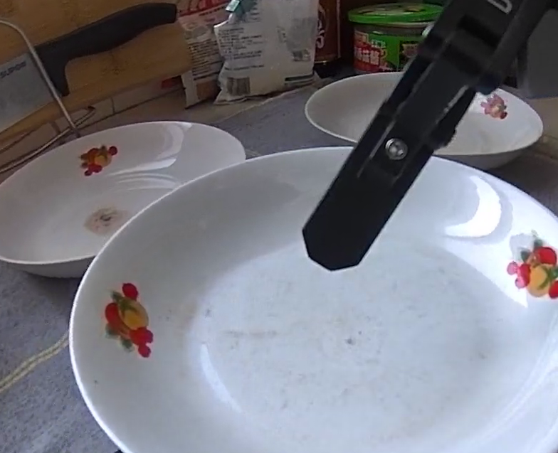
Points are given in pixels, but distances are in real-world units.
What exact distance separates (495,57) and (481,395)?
9.9 cm

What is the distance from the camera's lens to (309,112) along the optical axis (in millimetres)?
389

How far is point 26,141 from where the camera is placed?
42.4cm

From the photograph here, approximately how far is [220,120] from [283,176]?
0.858ft

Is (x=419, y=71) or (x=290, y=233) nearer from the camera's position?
(x=419, y=71)

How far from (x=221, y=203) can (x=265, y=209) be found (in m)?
0.02

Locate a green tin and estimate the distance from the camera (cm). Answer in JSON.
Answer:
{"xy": [386, 36], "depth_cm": 50.7}

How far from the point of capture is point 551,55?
16.4 centimetres

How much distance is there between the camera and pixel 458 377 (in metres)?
0.15

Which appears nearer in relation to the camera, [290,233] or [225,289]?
[225,289]

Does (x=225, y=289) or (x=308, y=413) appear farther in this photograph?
(x=225, y=289)

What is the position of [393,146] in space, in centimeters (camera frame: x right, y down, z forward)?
(2.8, -2.0, 12.9)

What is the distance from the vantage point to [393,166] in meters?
0.13

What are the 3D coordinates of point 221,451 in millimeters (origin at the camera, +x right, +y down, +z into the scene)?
(-16, 60, 132)

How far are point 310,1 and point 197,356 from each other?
432mm

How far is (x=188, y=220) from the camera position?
8.36 inches

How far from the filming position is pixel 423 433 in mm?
139

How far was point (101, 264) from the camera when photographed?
0.584ft
